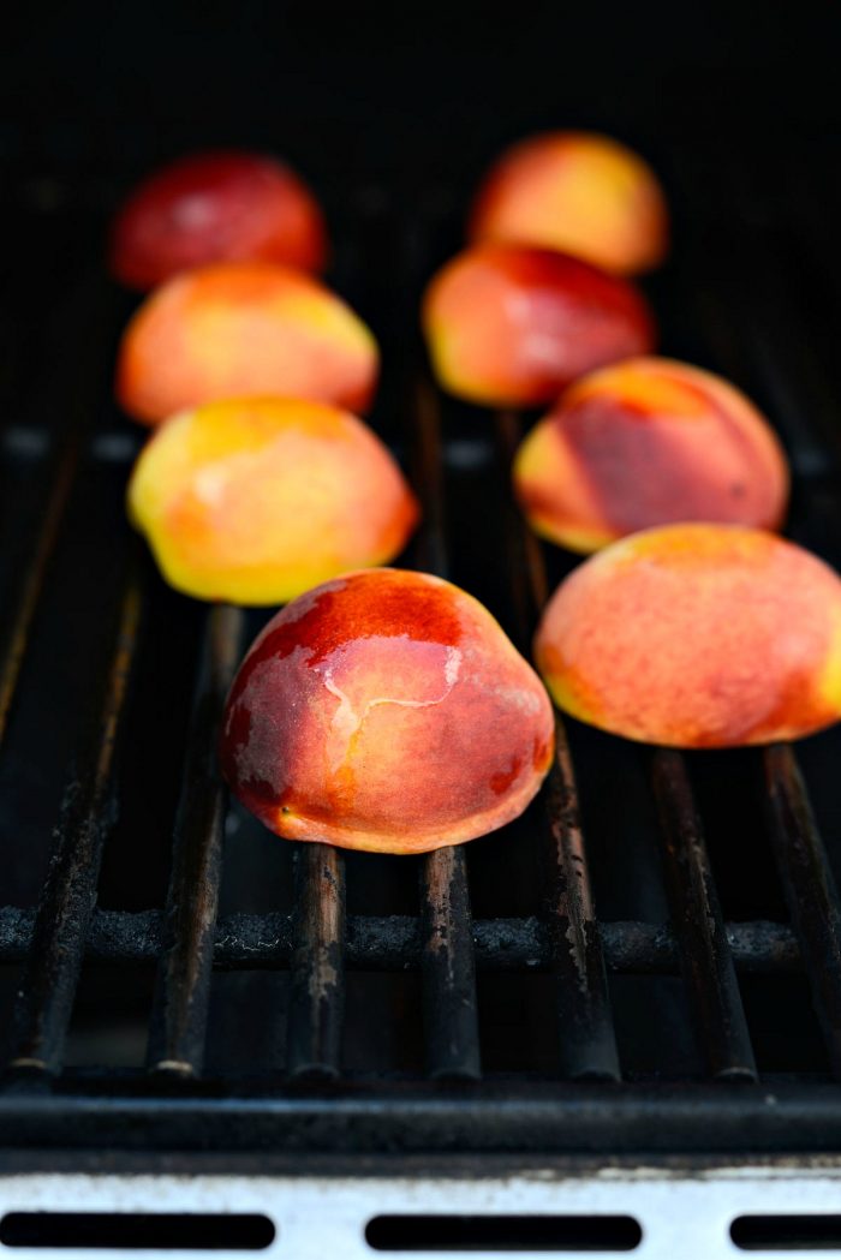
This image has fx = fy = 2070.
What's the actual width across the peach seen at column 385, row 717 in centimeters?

7.2

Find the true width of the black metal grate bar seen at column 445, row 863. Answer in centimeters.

0.8

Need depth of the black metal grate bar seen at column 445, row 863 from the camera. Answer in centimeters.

46.2

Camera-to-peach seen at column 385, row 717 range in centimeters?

45.5

